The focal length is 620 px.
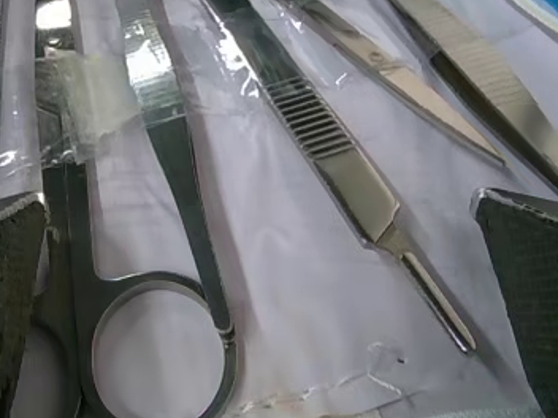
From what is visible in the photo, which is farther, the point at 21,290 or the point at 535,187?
the point at 535,187

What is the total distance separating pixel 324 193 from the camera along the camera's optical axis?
111mm

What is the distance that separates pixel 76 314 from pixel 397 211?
0.05 m

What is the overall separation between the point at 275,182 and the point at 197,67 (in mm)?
35

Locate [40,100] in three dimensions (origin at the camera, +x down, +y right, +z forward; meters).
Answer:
(-0.022, -0.048, 0.120)

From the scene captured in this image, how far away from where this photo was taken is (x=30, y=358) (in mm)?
90

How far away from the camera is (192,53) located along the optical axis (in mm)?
132

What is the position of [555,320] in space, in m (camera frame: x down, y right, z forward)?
(0.014, 0.034, 0.081)

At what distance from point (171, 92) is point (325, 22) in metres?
0.04

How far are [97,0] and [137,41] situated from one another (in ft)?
0.07

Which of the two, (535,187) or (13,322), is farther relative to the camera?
(535,187)

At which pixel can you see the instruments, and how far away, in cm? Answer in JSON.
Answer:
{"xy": [187, 195], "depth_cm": 10.8}

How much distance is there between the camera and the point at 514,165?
11.5 cm

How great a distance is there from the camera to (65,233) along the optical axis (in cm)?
10.3

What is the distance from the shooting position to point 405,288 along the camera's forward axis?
10.2 cm

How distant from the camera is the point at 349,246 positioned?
106 millimetres

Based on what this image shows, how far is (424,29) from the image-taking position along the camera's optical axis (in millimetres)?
136

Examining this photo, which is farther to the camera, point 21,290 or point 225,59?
point 225,59
